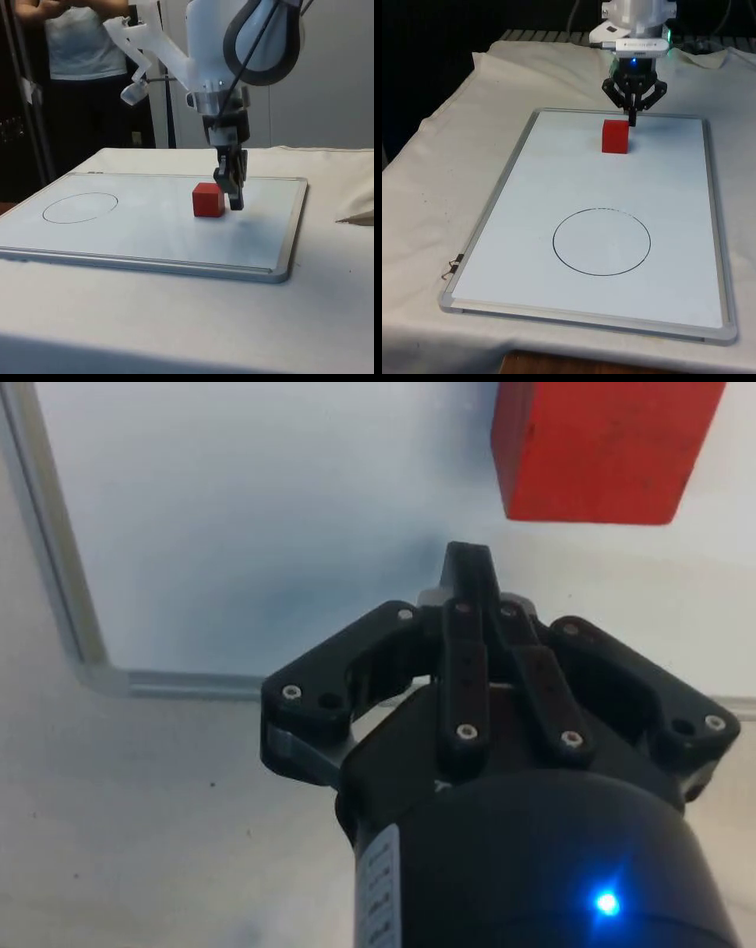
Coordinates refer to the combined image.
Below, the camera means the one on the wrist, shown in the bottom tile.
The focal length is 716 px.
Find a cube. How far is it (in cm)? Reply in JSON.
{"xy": [605, 448], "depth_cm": 19.6}
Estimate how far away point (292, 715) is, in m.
0.157
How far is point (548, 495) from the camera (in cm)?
20.8
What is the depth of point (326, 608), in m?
0.308
